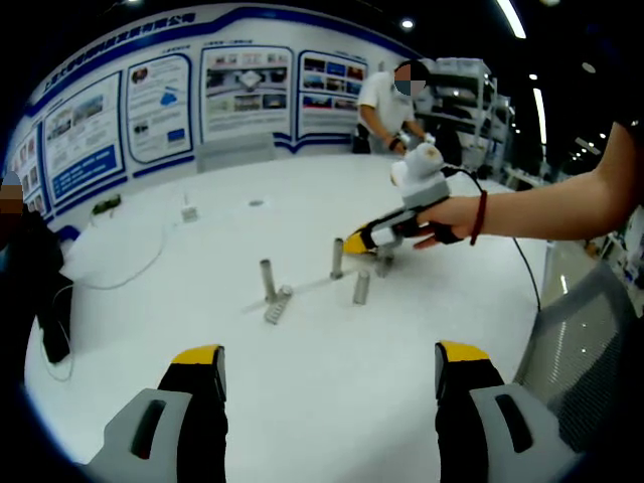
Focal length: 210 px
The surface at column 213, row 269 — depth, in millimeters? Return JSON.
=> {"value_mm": 295}
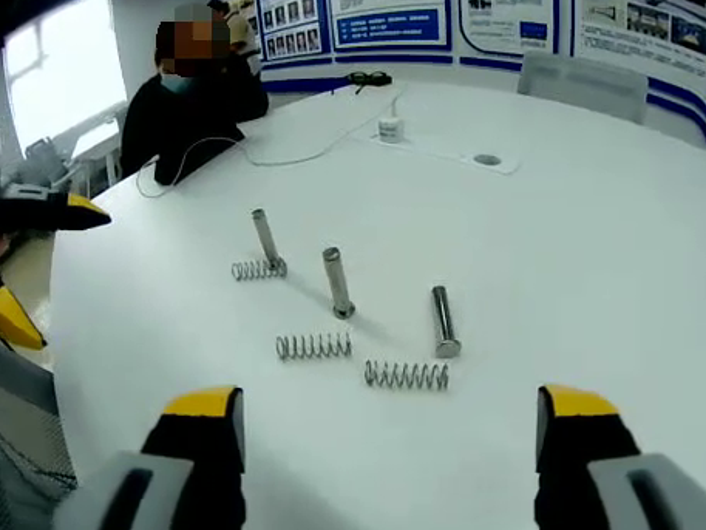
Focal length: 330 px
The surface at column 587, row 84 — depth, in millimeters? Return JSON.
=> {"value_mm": 661}
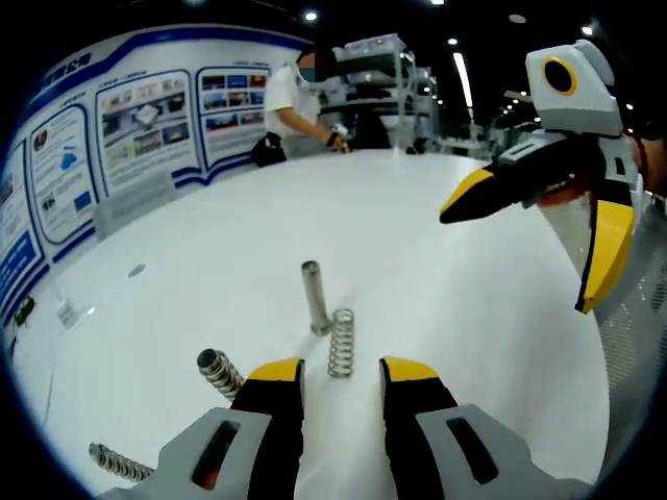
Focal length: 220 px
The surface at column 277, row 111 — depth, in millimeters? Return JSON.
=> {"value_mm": 1062}
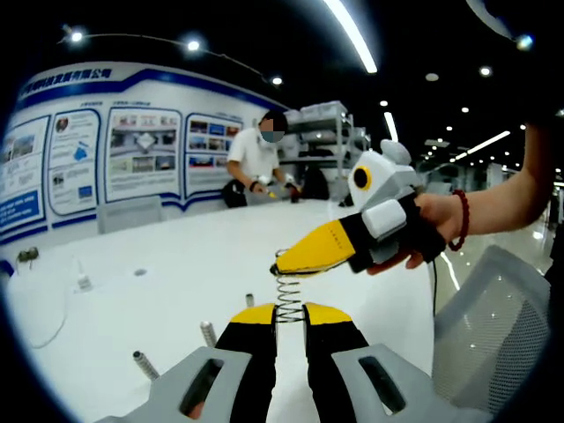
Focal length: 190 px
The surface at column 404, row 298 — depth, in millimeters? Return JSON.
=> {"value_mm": 288}
